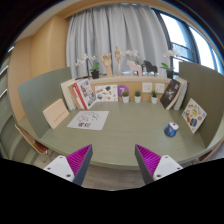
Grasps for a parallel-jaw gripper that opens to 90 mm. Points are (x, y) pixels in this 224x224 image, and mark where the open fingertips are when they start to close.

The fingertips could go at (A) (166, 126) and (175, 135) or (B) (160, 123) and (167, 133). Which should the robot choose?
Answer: A

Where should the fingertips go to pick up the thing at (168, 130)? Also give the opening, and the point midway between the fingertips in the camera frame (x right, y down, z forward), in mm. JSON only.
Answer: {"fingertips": [[166, 126], [176, 134]], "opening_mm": 83, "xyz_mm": [320, 99, 382]}

